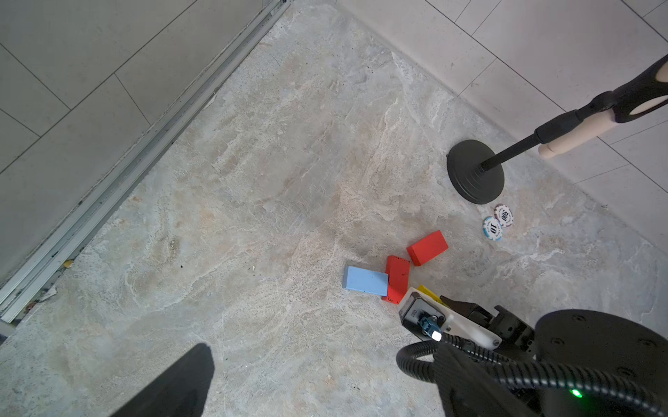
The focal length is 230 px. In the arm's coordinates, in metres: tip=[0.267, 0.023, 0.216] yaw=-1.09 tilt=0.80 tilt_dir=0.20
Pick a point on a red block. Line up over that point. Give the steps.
Red block: pixel (432, 245)
Going straight down, the gripper lands at: (278, 312)
Offset right in the picture ≈ 0.220 m
Offset up in the picture ≈ 0.084 m
Picture right, in the arm's axes = (cos(yaw), sin(yaw)) = (cos(-1.09), sin(-1.09)) = (0.462, -0.887)
Picture up, in the arm's axes = (-sin(yaw), cos(yaw)) = (0.887, 0.462)
Move = offset right × picture right + offset up × picture up = 0.220 × (0.462, -0.887) + 0.084 × (0.887, 0.462) = (0.176, -0.156) m
New position = tip + move = (0.267, 0.023) + (0.176, -0.156) = (0.443, -0.133) m
Length of the move = √(0.176² + (-0.156)²) = 0.235 m
Lined up already (within 0.02 m)? 0.235 ≥ 0.02, so no
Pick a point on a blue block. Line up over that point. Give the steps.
Blue block: pixel (360, 280)
Going straight down, the gripper lands at: (278, 312)
Offset right in the picture ≈ 0.102 m
Offset up in the picture ≈ 0.035 m
Picture right, in the arm's axes = (cos(yaw), sin(yaw)) = (cos(-1.09), sin(-1.09)) = (0.462, -0.887)
Picture up, in the arm's axes = (-sin(yaw), cos(yaw)) = (0.887, 0.462)
Move = offset right × picture right + offset up × picture up = 0.102 × (0.462, -0.887) + 0.035 × (0.887, 0.462) = (0.078, -0.074) m
New position = tip + move = (0.267, 0.023) + (0.078, -0.074) = (0.345, -0.051) m
Length of the move = √(0.078² + (-0.074)²) = 0.108 m
Lined up already (within 0.02 m)? 0.108 ≥ 0.02, so no
